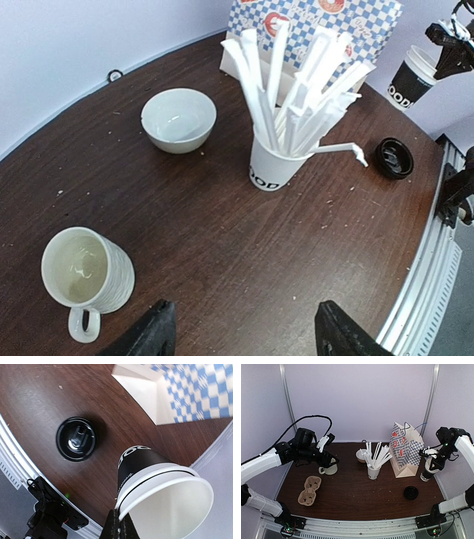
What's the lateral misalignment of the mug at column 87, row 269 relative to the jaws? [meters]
left: 0.217
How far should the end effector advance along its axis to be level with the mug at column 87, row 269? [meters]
0.145
